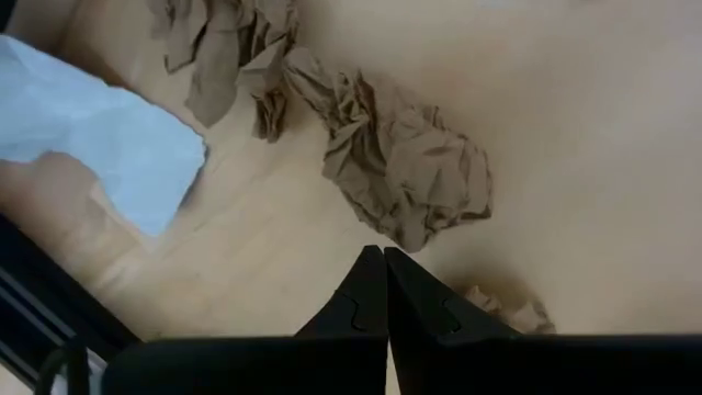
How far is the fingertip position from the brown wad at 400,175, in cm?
The gap is 2.8 cm.
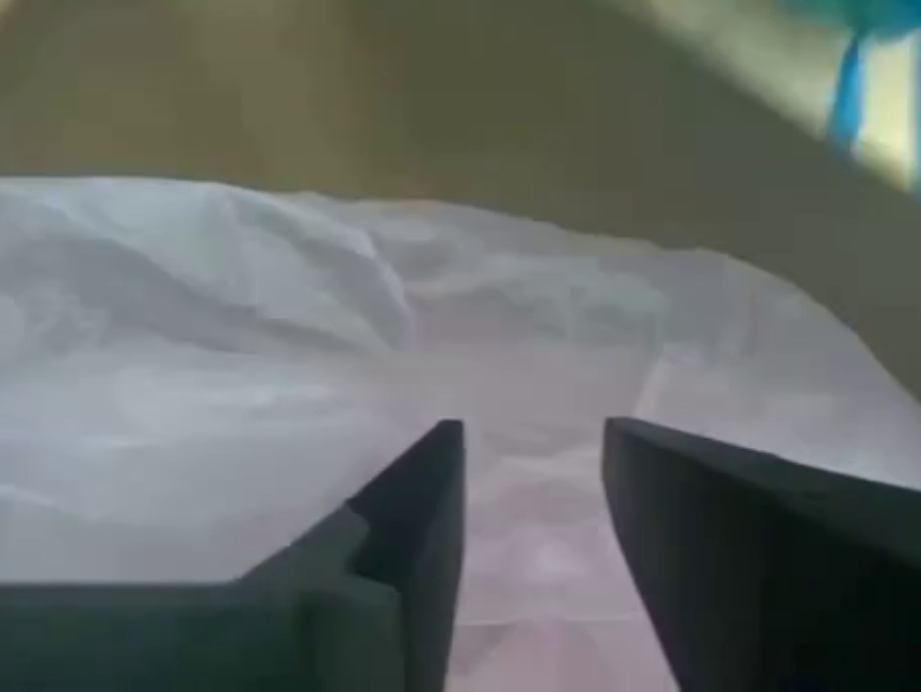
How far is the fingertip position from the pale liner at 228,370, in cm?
The gap is 22.7 cm.
